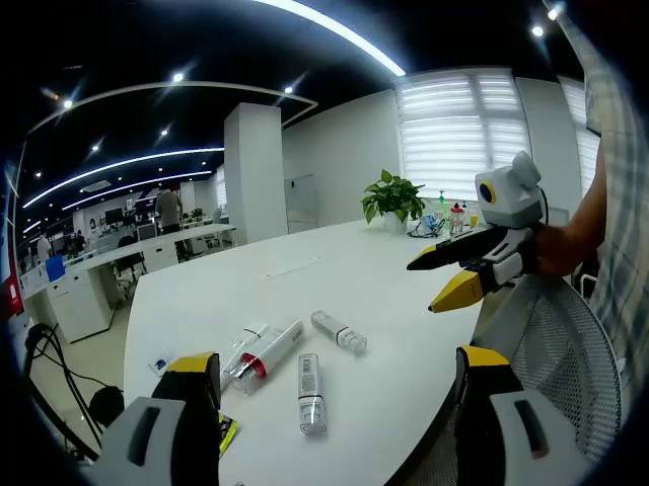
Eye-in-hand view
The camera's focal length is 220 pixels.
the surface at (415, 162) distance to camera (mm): 2359
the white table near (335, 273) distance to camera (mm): 643
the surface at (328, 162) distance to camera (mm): 3270
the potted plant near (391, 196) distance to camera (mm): 1131
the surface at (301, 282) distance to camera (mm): 592
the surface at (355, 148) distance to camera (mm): 2880
